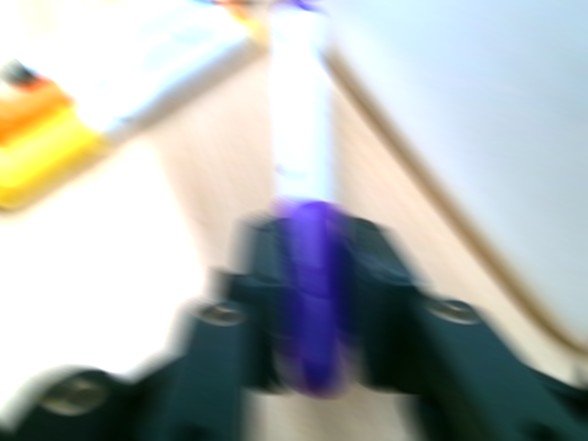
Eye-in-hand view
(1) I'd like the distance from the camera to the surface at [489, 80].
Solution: 11.2 centimeters
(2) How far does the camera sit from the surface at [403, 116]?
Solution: 15.4 centimeters
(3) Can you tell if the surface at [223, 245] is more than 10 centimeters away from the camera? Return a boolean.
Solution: True
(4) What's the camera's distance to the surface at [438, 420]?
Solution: 6.6 centimeters
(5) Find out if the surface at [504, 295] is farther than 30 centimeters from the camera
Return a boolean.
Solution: False
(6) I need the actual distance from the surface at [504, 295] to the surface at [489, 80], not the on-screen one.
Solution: 7.2 centimeters
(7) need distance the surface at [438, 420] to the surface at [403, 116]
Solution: 11.5 centimeters
